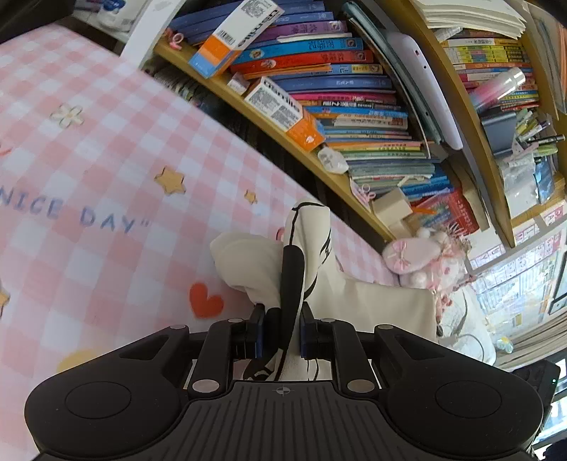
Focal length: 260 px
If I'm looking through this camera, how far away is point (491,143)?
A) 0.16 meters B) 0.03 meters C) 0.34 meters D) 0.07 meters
C) 0.34 meters
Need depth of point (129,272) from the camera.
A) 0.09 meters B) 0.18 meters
B) 0.18 meters
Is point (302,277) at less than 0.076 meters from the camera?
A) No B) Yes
A) No
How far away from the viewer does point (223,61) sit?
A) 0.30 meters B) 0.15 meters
A) 0.30 meters
